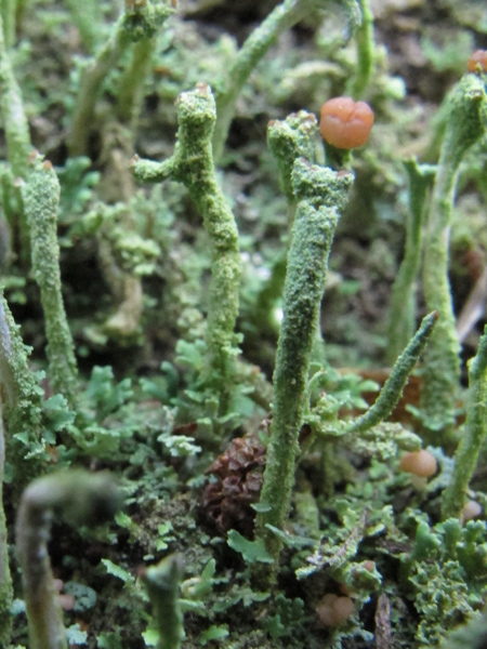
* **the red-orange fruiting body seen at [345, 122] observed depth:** 4.7 cm
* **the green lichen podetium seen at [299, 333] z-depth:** 4.2 cm
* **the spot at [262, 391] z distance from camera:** 5.4 cm
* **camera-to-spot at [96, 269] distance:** 6.0 cm
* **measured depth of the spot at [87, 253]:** 5.9 cm
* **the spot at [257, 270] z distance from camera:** 6.2 cm
